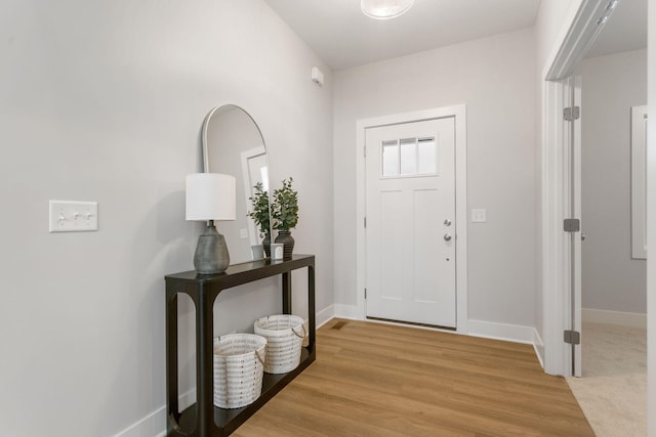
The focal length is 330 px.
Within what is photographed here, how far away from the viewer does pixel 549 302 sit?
2201mm

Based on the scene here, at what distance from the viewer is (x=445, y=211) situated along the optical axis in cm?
309

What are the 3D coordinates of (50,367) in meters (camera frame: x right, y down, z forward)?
(-1.04, 0.56, 1.22)

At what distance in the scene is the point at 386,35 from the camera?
9.53 ft

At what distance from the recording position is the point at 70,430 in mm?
1277

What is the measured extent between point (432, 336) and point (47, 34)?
10.4 feet

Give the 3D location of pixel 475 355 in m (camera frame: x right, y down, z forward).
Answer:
(1.13, 1.06, 2.52)

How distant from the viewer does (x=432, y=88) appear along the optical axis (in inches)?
124

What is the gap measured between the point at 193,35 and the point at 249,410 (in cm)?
209

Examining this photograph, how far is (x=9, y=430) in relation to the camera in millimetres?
1119

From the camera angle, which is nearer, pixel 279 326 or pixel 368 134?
pixel 279 326

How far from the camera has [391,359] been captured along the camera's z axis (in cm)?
245

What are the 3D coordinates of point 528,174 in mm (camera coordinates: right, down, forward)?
(1706, -375, 2793)

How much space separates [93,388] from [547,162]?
2825mm

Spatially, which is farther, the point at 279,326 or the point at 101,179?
the point at 279,326

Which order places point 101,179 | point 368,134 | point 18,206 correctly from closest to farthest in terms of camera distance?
1. point 18,206
2. point 101,179
3. point 368,134

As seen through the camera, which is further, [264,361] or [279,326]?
[279,326]

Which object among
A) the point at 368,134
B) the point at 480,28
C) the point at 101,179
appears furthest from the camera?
the point at 368,134

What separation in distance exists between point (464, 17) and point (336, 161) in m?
1.70

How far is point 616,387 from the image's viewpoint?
2.01m

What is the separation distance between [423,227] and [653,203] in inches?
89.8

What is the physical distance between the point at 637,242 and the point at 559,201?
178 centimetres

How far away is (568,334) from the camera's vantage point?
215 cm
